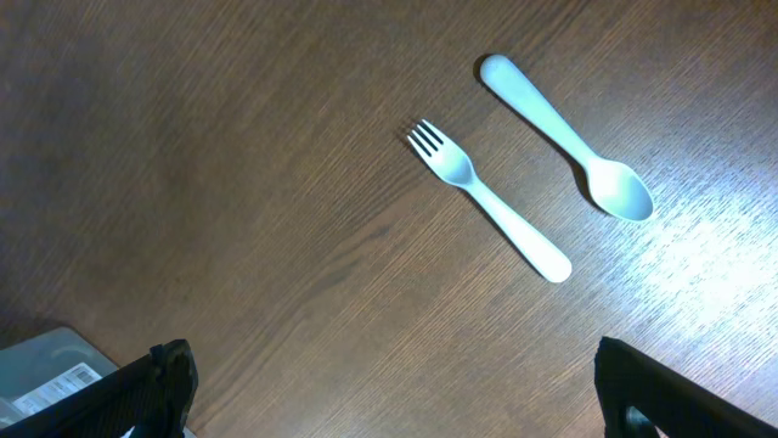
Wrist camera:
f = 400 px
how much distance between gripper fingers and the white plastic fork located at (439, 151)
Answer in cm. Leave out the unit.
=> 21.7
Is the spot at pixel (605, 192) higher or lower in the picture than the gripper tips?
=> higher
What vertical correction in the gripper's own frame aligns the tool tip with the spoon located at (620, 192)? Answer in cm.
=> 3.0 down
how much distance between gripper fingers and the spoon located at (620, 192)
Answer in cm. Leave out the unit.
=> 26.0
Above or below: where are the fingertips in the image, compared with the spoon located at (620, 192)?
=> below
